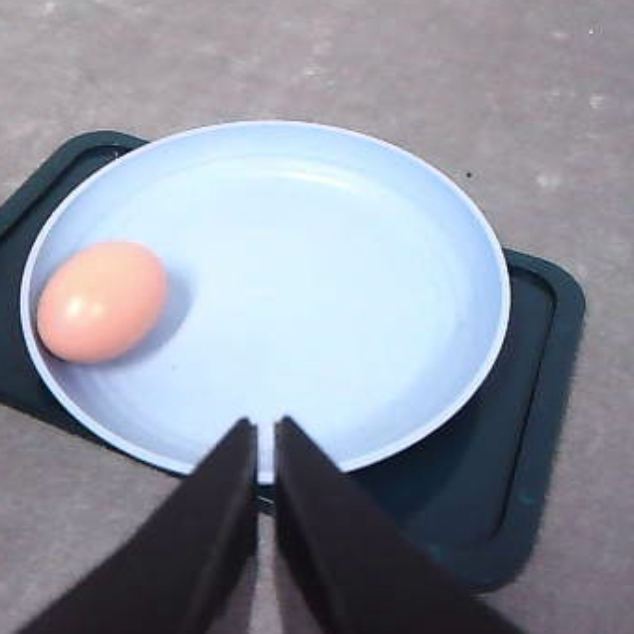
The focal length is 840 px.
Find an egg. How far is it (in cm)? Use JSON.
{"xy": [103, 299], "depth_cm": 32.1}
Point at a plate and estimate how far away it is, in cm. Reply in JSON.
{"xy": [340, 293], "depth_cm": 37.1}
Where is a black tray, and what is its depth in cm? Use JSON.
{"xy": [463, 493], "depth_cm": 31.1}
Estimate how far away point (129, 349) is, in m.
0.348
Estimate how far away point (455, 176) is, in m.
0.447
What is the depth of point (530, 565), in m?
0.297
